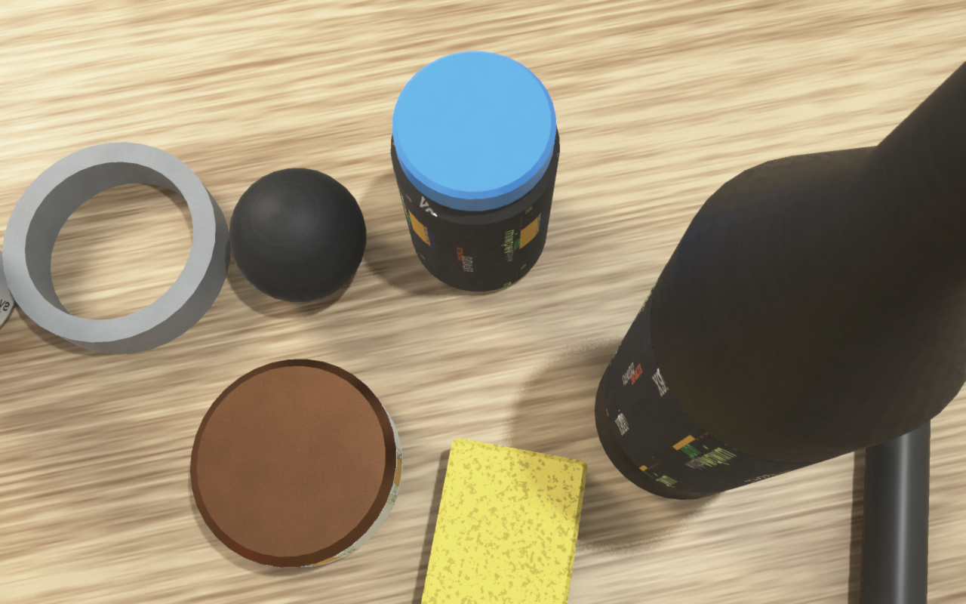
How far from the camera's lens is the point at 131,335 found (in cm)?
38.8

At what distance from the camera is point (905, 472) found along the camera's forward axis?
1.200 ft

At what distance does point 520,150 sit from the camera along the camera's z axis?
31.5cm

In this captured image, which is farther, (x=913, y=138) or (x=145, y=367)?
(x=145, y=367)

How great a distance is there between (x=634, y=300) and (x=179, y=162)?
0.724 feet

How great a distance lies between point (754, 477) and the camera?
0.286 m

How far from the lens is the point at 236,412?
1.203 feet

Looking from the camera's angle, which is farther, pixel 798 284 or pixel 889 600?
pixel 889 600

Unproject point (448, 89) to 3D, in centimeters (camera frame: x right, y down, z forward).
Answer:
(-1.2, -7.7, 32.2)

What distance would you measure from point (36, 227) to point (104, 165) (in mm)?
42

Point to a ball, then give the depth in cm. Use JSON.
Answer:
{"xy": [297, 235], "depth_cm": 36.5}

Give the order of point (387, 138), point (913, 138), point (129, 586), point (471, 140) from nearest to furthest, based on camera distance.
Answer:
1. point (913, 138)
2. point (471, 140)
3. point (129, 586)
4. point (387, 138)

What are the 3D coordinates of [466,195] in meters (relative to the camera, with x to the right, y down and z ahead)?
(-0.006, -0.037, 0.312)

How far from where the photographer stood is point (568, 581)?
0.355 metres

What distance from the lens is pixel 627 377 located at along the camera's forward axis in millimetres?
302

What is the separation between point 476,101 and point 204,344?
0.181 metres

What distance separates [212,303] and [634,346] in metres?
0.219

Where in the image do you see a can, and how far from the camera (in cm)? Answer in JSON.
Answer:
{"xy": [296, 464], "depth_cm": 36.0}

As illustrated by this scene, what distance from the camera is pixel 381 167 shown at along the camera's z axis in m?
0.435
